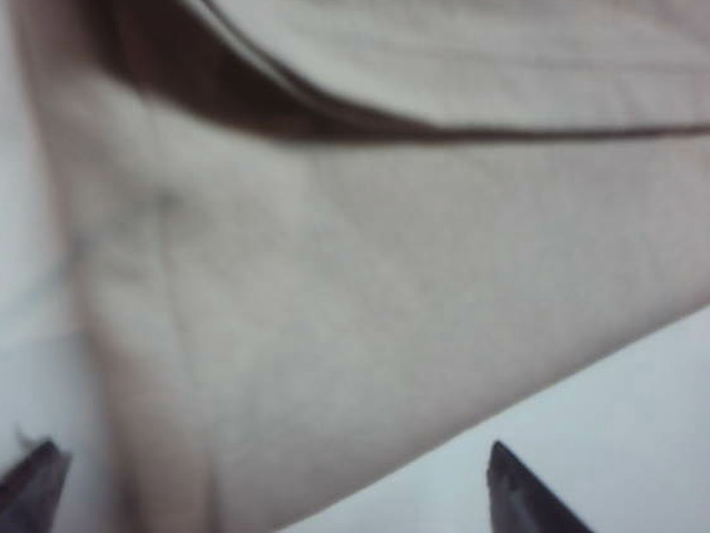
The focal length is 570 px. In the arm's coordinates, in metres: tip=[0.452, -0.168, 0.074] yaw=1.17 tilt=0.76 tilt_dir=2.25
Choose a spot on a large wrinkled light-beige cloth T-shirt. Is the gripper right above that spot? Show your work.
Large wrinkled light-beige cloth T-shirt: pixel (384, 178)
Where the gripper would land: (224, 429)
Offset right in the image ≈ 0.036 m
Offset up in the image ≈ 0.058 m
Image right, in the arm's axes = (cos(yaw), sin(yaw)) = (cos(1.17), sin(1.17)) = (0.390, 0.921)
Image up, in the arm's axes = (-sin(yaw), cos(yaw)) = (-0.921, 0.390)
Move = offset right * image right + offset up * image up = 0.036 * (0.390, 0.921) + 0.058 * (-0.921, 0.390) = (-0.039, 0.056) m
Target = tip + move = (0.452, -0.168) + (-0.039, 0.056) = (0.413, -0.112) m
Length of the move = sqrt((-0.039)^2 + 0.056^2) = 0.068 m
Lined up (within 0.02 m)? 0.068 >= 0.02, so no
